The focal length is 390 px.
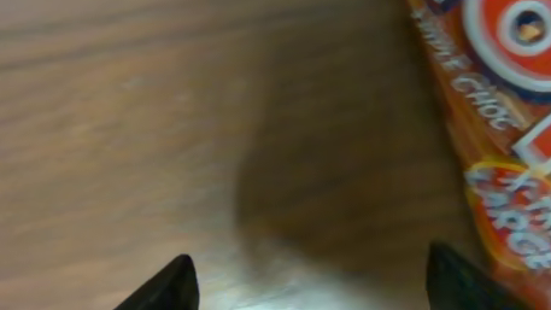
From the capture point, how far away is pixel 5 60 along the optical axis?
134mm

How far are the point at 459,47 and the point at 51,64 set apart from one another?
0.124 m

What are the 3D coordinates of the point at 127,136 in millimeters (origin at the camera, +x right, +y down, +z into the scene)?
(-46, -6, 126)

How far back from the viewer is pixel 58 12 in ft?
0.425

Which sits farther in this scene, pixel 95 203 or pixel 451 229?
pixel 95 203

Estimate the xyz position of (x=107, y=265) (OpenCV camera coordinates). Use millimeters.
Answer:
(-53, 35, 129)

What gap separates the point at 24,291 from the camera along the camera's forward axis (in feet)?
0.442

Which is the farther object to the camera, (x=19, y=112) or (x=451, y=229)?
(x=19, y=112)

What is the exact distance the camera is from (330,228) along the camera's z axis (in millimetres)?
115

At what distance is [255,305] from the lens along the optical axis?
12.0 centimetres

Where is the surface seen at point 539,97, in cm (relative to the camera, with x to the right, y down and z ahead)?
(6.1, -1.3, 8.6)

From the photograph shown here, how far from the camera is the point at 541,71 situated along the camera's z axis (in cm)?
8.5

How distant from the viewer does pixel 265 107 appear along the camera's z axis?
11.8cm

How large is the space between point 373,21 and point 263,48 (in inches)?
1.31

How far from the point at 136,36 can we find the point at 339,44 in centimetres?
6.4

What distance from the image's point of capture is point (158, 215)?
0.125 meters

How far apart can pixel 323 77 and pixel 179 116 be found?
46 millimetres

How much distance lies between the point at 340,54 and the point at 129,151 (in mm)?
72

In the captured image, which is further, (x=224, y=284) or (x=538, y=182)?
(x=224, y=284)

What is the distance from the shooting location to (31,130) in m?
0.133

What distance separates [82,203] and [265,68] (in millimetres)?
73
